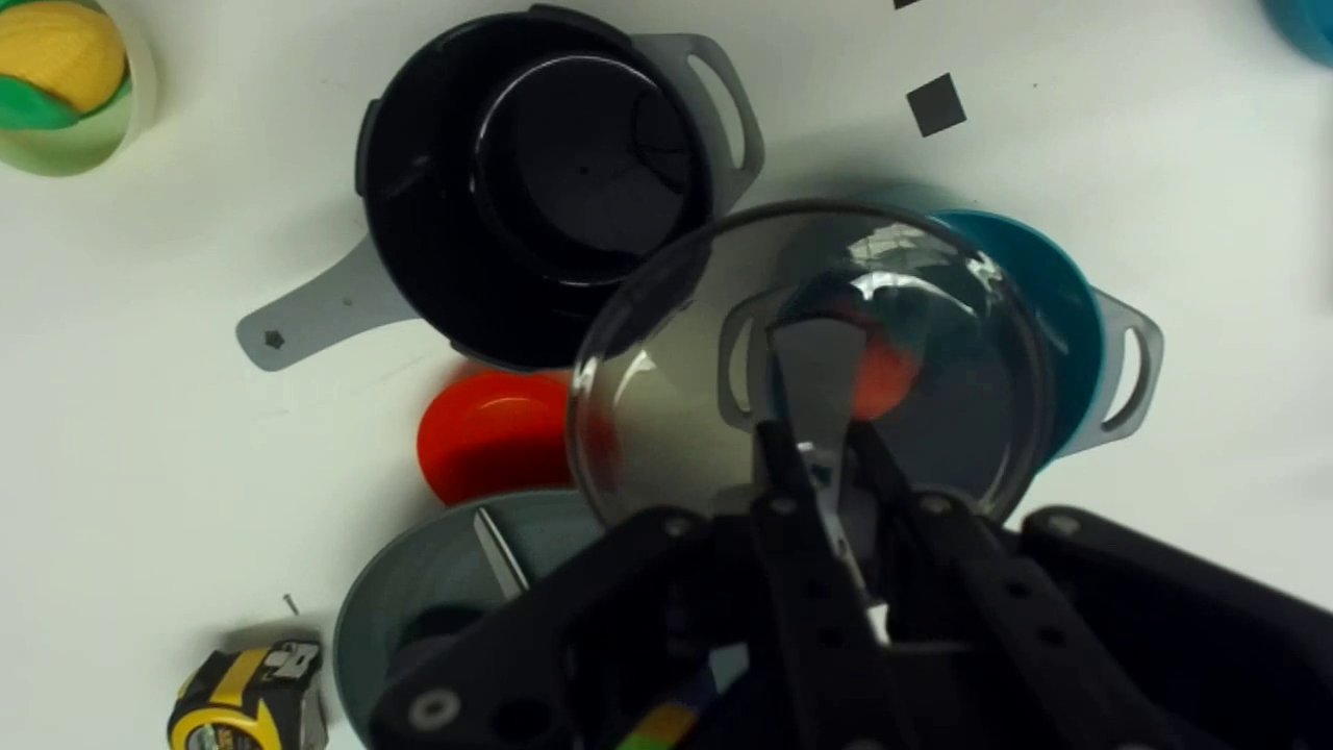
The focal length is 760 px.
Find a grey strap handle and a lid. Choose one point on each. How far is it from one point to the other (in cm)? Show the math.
Grey strap handle: at (1108, 428), depth ~ 26.9 cm
Lid: at (858, 264), depth ~ 16.5 cm
Gap across the image ~ 12.1 cm
Depth gap = 26.9 - 16.5 = 10.4 cm
Distance = sqrt(gap across the image**2 + depth gap**2) = sqrt(12.1**2 + 10.4**2) = 16.0 cm
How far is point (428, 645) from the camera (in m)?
0.377
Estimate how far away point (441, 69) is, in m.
0.244
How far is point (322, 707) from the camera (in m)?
0.423
